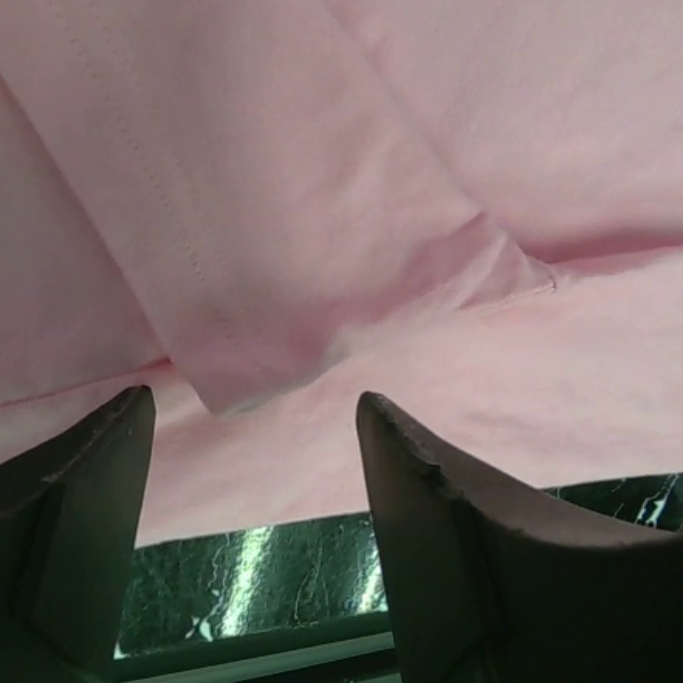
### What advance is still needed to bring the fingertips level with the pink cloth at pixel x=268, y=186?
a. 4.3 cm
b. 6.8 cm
a.

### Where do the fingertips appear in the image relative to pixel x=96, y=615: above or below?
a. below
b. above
b.

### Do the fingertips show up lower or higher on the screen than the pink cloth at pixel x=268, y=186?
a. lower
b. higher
a.

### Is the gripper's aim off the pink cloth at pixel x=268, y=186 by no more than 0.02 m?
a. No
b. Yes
a.

